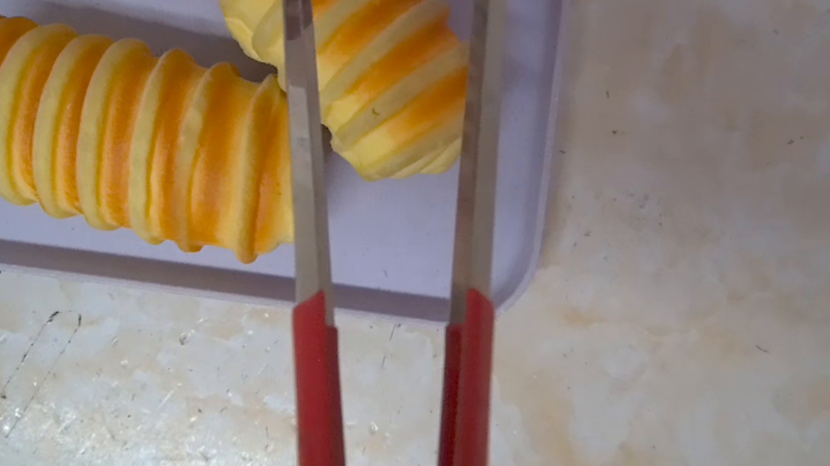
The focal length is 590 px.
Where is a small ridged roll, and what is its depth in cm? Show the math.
Pixel: (90, 127)
Edge pixels: (88, 221), (131, 39)
Size in the image = sqrt((131 - 88)^2 + (221 - 39)^2) = 187 px
Actual size: about 6.2 cm
Distance = focal length * actual size / size in the image = 590 * 6.2 / 187 = 19.6 cm
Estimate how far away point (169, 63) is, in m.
0.206
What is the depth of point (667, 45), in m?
0.241
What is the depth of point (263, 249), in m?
0.218
